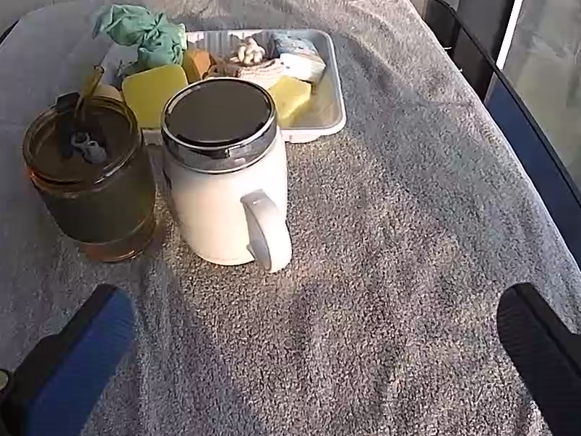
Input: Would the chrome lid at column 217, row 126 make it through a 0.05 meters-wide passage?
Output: nope
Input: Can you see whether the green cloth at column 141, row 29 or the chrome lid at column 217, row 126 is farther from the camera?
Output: green cloth
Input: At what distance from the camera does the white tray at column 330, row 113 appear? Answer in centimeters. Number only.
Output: 43.5
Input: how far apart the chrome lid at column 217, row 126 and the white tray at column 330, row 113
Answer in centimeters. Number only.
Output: 18.6
